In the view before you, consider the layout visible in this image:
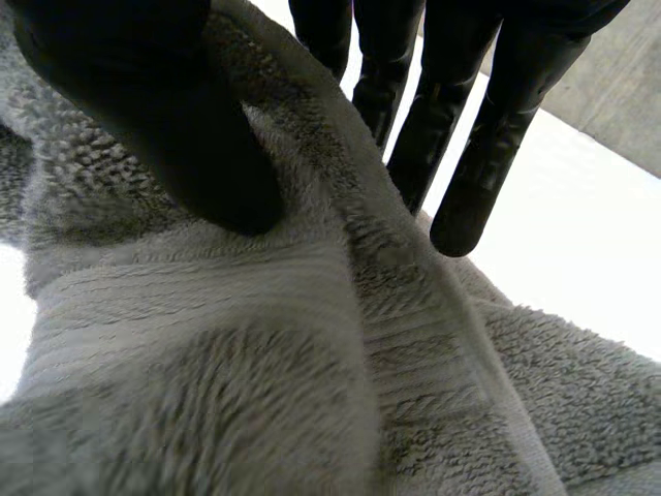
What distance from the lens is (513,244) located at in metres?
0.35

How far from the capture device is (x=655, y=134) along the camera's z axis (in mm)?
492

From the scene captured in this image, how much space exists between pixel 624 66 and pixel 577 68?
0.06m

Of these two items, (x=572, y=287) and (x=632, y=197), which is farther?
(x=632, y=197)

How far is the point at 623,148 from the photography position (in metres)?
0.52

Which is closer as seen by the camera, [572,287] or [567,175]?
[572,287]

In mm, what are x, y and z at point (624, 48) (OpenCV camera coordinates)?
(372, -246, 504)

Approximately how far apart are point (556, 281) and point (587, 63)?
0.38m

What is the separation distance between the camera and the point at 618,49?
509mm

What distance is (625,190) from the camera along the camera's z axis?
1.448 ft

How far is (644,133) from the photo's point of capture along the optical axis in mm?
500

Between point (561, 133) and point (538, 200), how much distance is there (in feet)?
0.62

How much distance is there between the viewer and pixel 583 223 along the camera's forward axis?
1.240 feet

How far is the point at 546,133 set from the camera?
0.52 metres

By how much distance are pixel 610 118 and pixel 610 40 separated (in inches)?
3.78

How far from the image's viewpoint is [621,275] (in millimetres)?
333

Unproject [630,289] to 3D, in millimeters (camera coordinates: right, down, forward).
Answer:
(244, 36, 323)

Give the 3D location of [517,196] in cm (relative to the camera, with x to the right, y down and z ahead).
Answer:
(18.6, -4.7, 39.5)

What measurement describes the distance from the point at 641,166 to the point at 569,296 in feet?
1.04

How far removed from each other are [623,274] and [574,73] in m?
0.35
